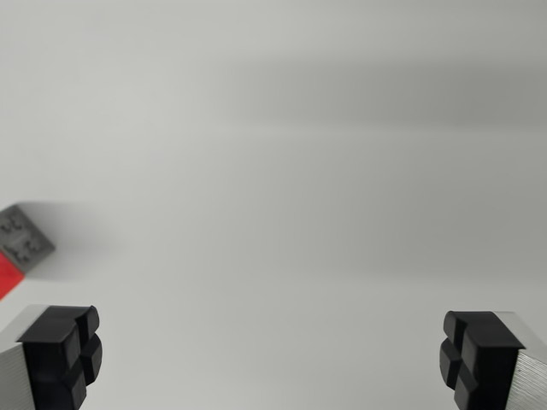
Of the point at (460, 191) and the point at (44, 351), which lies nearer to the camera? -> The point at (44, 351), it seems.
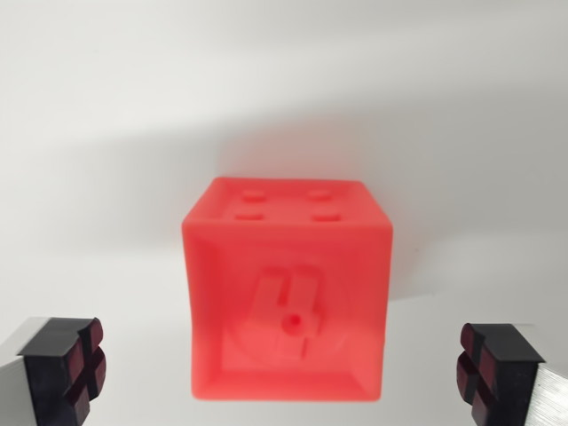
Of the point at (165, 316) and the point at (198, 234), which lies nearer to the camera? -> The point at (198, 234), it seems.
